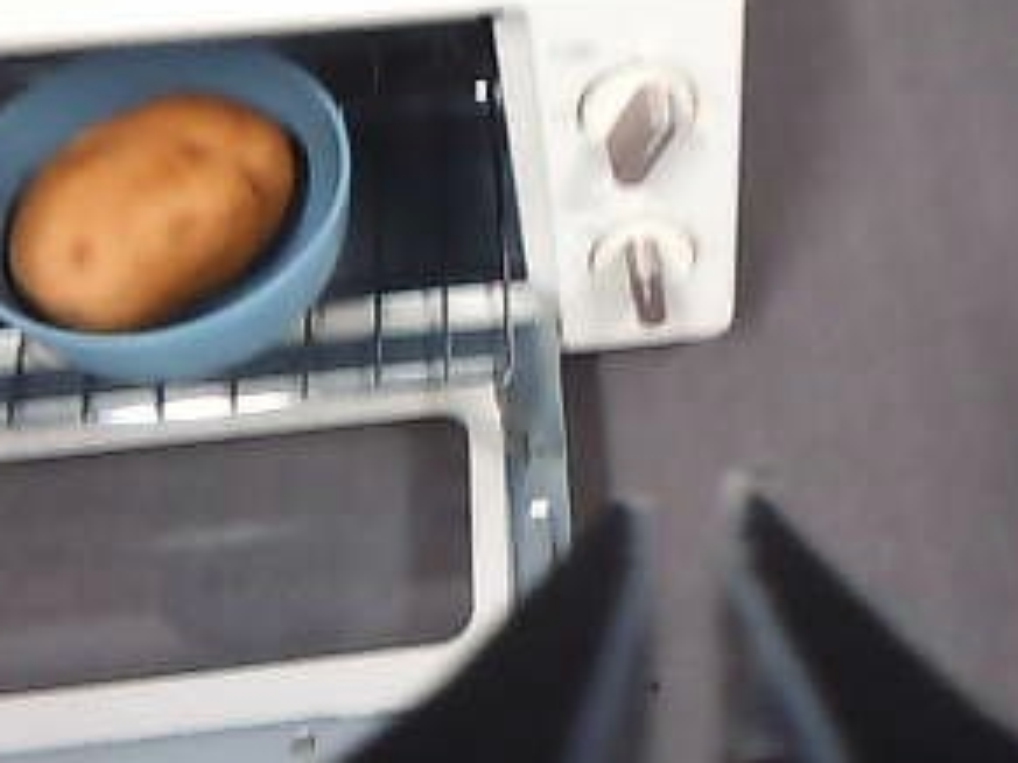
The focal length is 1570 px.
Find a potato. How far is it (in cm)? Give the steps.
Pixel: (155, 208)
Endpoints: (22, 292), (278, 127)
Apparent span = sqrt((278 - 22)**2 + (292 - 127)**2) = 305 px
Real span ~ 9.3 cm
Depth = focal length * real span / apparent span = 1570 * 9.3 / 305 = 47.9 cm
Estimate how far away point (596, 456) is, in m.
0.584
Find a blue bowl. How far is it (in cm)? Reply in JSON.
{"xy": [99, 85], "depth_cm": 51.2}
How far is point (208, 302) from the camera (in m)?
0.517
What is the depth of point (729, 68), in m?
0.476
